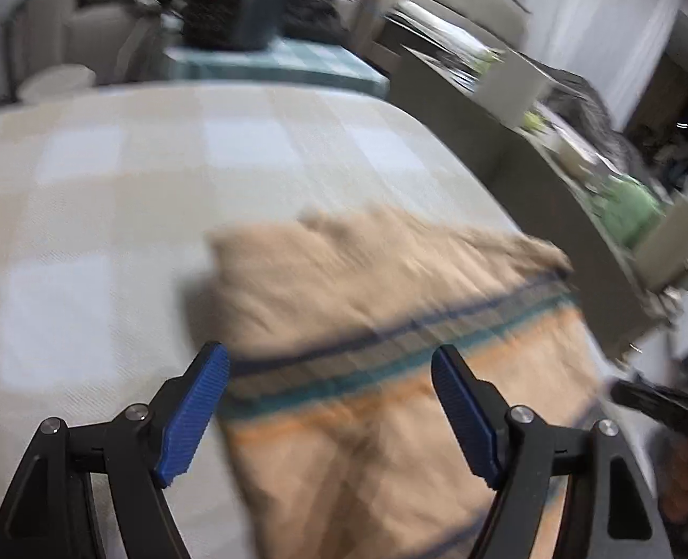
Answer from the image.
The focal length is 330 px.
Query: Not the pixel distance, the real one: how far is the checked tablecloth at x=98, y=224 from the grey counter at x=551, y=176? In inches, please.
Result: ~23.2 in
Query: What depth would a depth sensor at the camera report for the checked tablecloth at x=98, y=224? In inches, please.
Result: ~6.6 in
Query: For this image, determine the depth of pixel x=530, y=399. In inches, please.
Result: ~7.0 in
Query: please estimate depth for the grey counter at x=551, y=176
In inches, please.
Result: ~17.4 in
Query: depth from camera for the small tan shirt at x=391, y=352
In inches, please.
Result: ~6.1 in
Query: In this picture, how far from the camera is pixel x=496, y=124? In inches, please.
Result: ~19.6 in
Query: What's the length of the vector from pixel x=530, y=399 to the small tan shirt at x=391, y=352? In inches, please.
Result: ~4.3 in
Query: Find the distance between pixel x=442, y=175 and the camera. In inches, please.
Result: ~14.7 in
